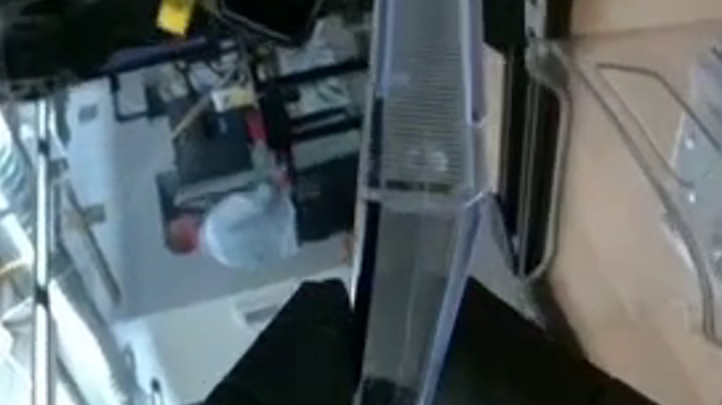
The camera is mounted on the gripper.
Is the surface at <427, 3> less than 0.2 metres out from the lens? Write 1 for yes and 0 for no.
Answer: 1
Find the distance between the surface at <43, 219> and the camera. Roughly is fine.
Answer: The camera is 3.92 metres from the surface at <43, 219>.
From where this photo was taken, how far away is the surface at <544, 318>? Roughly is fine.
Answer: Approximately 0.83 metres.
